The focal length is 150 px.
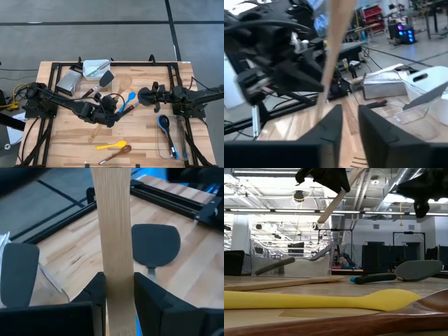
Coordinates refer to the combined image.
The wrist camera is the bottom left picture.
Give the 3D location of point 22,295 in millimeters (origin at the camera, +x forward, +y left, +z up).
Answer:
(266, 160, -78)

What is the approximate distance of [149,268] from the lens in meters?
0.373

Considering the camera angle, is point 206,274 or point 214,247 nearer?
point 206,274

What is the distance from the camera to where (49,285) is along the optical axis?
0.362 meters

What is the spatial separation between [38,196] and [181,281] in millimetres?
2769

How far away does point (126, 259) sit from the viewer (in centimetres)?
9.7

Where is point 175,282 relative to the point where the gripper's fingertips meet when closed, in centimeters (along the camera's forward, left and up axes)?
(23.7, -13.7, -4.9)

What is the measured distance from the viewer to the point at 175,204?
0.525 metres

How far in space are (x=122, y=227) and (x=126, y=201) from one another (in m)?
0.015

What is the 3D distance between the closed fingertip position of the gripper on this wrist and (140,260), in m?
0.278

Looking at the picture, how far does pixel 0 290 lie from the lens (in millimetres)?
275

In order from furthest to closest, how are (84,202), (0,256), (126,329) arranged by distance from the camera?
(84,202) → (0,256) → (126,329)

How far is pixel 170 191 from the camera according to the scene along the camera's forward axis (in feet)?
1.960

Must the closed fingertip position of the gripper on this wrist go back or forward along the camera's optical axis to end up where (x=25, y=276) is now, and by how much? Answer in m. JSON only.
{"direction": "forward", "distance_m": 0.159}

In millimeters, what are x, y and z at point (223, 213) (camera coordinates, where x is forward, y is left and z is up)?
(419, -309, 107)

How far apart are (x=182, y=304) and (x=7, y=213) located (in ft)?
9.137

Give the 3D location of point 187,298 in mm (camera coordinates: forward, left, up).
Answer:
(319, -160, -98)

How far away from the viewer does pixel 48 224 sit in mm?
1998

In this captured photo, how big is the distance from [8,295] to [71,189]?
2616 mm

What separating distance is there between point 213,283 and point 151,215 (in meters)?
0.283

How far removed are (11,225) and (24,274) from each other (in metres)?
2.202

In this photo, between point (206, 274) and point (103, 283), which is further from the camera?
point (206, 274)

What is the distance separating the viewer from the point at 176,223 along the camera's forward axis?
482 millimetres

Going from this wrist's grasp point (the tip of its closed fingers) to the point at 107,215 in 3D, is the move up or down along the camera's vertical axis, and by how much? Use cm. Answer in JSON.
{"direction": "up", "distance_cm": 4.2}

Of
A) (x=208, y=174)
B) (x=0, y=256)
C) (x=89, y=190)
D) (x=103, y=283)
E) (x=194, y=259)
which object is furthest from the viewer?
(x=89, y=190)

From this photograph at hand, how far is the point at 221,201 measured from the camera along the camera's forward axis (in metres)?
0.413
